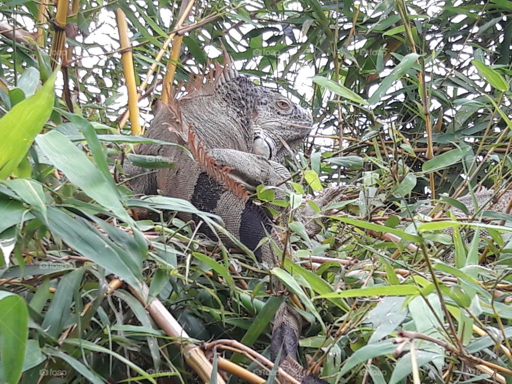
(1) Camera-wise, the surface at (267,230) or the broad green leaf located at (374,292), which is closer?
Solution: broad green leaf located at (374,292)
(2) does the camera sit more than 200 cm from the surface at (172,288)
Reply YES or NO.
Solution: NO
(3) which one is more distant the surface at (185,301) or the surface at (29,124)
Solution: surface at (185,301)
